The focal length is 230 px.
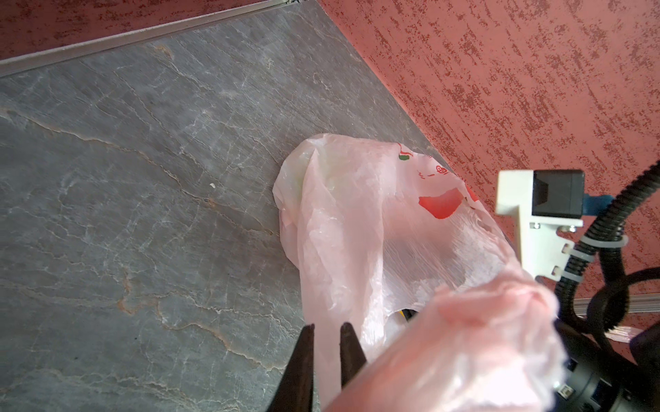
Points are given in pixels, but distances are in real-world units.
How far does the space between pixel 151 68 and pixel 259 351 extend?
0.979 ft

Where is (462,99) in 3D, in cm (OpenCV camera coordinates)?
(31.9, -23.1, 54.8)

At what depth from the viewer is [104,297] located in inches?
6.74

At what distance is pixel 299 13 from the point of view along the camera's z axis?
468 mm

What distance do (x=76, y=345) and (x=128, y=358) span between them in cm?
3.2

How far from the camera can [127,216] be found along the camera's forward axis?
0.196m

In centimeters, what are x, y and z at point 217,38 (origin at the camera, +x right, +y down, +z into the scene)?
(-15.2, -21.5, 32.2)

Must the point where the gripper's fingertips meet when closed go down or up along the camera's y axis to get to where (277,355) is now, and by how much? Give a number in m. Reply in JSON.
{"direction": "down", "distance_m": 0.085}

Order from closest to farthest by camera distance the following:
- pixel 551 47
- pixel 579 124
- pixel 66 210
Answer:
1. pixel 66 210
2. pixel 551 47
3. pixel 579 124

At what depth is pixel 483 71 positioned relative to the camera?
50.1 centimetres

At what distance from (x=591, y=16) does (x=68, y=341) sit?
0.767m

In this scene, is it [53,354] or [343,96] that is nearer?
[53,354]

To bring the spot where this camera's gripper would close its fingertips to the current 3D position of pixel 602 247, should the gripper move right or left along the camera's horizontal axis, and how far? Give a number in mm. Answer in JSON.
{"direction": "right", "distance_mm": 176}

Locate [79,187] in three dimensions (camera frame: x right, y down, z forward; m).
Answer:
(-0.198, -0.013, 0.185)

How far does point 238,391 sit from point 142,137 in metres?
0.234

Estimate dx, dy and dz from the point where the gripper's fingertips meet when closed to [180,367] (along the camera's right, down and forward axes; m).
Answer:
(-0.114, 0.069, 0.087)

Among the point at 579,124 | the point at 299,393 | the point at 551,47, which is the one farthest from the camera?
the point at 579,124

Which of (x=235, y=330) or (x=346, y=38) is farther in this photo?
(x=346, y=38)

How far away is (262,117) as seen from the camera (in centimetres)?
31.7

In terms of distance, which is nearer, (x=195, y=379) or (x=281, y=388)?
(x=281, y=388)

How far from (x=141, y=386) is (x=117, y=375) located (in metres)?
0.018

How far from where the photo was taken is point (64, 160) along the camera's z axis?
7.30 inches

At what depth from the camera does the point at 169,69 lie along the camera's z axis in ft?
0.868

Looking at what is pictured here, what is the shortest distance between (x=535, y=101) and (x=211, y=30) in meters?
0.626

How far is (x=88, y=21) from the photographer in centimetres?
25.7

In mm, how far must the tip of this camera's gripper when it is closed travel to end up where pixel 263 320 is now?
157

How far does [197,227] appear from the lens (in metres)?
0.223
